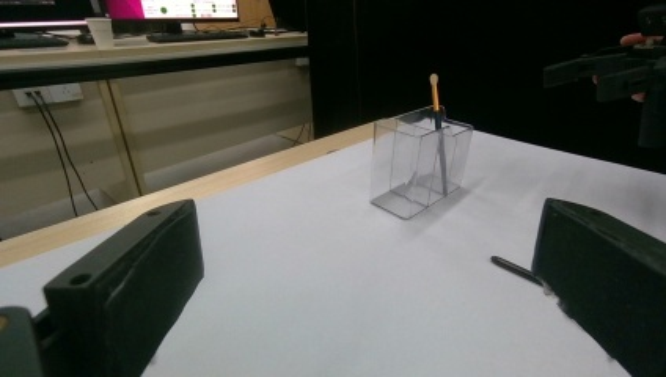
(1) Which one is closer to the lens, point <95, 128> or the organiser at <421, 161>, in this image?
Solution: The organiser at <421, 161>.
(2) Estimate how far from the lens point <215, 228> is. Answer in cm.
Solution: 37.0cm.
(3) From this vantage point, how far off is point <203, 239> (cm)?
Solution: 35.3cm.
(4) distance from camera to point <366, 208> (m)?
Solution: 0.412m.
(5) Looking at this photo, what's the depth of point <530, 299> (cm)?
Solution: 28.6cm.
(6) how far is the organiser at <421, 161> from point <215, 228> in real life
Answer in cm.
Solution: 23.3cm.
